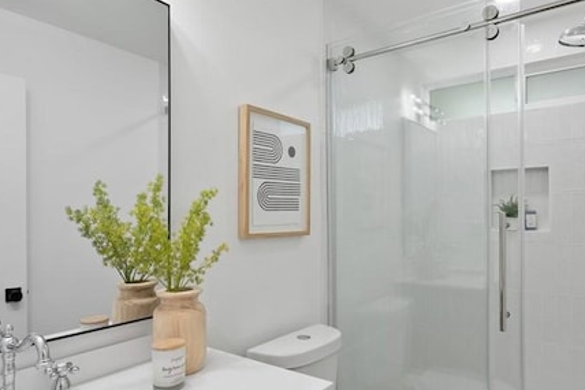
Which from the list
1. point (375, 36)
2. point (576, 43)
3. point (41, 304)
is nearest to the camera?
point (41, 304)

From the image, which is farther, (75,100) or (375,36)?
(375,36)

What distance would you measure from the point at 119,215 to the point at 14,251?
0.28 metres

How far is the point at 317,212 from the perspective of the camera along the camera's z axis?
2140mm

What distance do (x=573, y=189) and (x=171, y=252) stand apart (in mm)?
2263

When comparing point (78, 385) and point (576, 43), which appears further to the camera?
point (576, 43)

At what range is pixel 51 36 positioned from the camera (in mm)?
1204

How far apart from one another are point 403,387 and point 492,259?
2.51ft

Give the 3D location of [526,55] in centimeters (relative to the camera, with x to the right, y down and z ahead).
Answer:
(146, -87, 254)

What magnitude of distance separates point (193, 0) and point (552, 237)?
227cm

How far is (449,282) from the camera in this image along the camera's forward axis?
1.80 metres

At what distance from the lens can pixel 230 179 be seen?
1.69m

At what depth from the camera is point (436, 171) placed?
5.99 feet

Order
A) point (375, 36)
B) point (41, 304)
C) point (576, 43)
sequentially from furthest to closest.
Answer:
point (375, 36), point (576, 43), point (41, 304)

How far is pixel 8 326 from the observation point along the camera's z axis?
107cm

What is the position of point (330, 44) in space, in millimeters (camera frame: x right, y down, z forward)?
(205, -791, 2235)

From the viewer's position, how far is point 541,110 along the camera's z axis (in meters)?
2.44

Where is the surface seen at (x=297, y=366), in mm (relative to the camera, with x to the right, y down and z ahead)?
(22, 669, 1616)

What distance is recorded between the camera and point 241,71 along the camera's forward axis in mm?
1762

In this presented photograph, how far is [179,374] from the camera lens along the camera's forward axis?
110 centimetres

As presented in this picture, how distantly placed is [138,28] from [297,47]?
0.87 m

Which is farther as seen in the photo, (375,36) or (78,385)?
(375,36)

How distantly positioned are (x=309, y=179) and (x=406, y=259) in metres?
0.60
